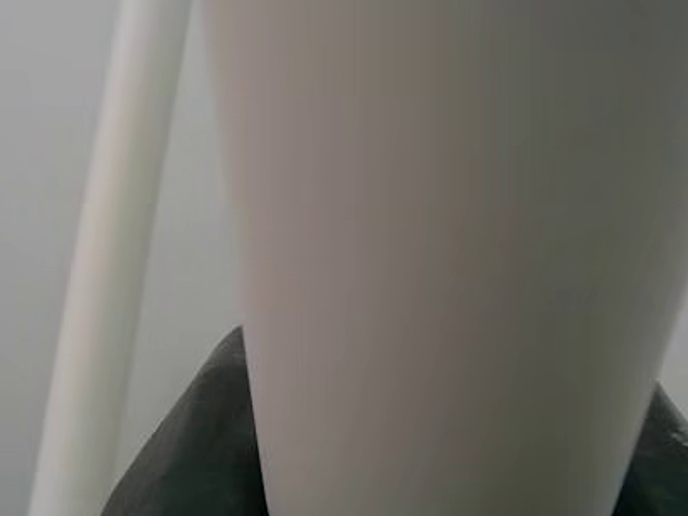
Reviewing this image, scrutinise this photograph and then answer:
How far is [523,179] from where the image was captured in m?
0.053

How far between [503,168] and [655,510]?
3.1cm

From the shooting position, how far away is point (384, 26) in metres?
0.050

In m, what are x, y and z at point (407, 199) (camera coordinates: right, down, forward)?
(0.005, -0.005, 0.054)

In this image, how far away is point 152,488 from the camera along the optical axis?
0.191 feet

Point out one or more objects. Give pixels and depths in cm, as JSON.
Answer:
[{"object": "white table leg", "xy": [490, 217], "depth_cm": 5.4}]

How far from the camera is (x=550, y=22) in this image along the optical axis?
49mm

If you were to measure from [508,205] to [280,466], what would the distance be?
0.029 metres

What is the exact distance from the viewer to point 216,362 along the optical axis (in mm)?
76

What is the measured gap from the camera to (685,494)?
0.189ft

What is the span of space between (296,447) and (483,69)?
3.3cm

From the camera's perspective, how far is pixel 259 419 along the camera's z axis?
61 mm

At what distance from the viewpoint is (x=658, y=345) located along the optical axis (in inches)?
2.37

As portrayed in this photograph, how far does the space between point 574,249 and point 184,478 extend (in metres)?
0.038

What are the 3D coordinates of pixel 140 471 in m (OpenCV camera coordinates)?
(-0.018, 0.019, 0.062)
